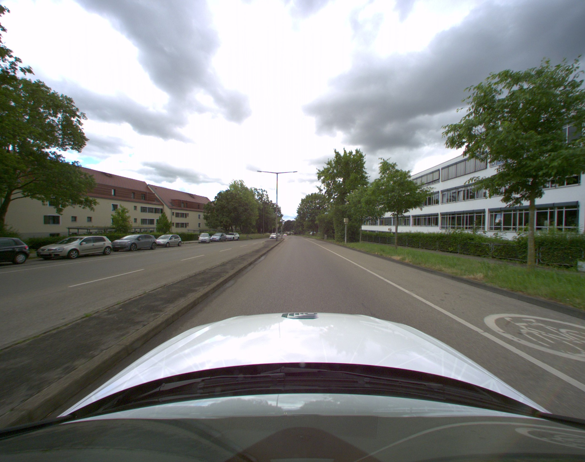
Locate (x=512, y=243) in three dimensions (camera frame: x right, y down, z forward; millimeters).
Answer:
(12033, 730, 12173)

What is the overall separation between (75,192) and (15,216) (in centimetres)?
1740

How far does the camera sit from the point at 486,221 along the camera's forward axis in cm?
2773

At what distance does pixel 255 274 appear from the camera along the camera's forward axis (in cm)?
798

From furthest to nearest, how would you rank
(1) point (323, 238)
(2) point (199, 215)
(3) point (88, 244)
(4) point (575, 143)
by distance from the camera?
1. (2) point (199, 215)
2. (1) point (323, 238)
3. (3) point (88, 244)
4. (4) point (575, 143)

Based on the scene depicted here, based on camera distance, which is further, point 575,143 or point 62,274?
point 62,274

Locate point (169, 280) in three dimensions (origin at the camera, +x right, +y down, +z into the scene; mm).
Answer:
(-4250, 1660, 7322)

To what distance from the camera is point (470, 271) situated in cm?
707

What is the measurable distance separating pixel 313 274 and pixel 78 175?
1223 inches

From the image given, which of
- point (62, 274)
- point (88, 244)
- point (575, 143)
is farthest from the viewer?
point (88, 244)

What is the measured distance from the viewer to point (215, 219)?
48191 millimetres

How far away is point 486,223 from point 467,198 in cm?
1062

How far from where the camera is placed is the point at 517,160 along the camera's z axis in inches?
243

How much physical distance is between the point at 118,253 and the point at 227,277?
16813 millimetres

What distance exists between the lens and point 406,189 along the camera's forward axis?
1386cm

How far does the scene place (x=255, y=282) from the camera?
6.66m

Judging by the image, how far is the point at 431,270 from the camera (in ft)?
26.1

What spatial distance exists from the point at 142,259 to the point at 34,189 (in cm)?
2749

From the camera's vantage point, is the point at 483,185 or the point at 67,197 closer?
the point at 483,185

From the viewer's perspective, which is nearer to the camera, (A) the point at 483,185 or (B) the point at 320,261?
(A) the point at 483,185

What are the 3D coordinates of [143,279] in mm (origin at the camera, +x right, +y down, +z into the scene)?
(-5237, 1681, 7507)

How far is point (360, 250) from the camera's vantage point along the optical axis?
16.2 meters

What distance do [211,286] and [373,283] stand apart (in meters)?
4.53
